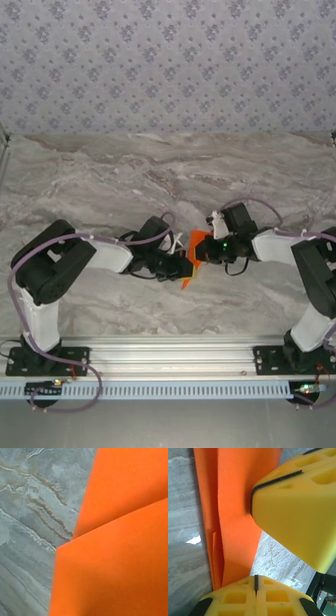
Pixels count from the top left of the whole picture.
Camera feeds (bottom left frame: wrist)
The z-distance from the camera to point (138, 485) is 3 in.
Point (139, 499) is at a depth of 3 in.
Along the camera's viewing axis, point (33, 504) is 5 in out.
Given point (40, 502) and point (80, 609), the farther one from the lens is point (40, 502).
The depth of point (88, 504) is 4 in.
